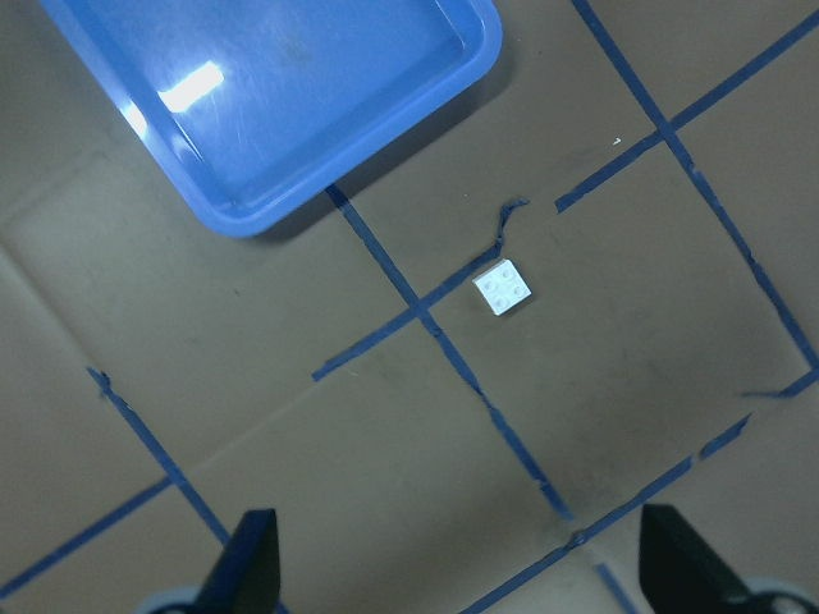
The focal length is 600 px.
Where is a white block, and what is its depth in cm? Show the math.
Location: (502, 284)
Edges: (490, 269), (514, 304)
Span in pixels = sqrt((514 - 490)^2 + (304 - 269)^2) = 42 px
Actual span: about 3.2 cm
Depth = focal length * actual span / span in pixels = 600 * 3.2 / 42 = 45.7 cm
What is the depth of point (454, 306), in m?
0.474
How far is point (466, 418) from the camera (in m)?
0.482
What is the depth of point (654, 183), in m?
0.469
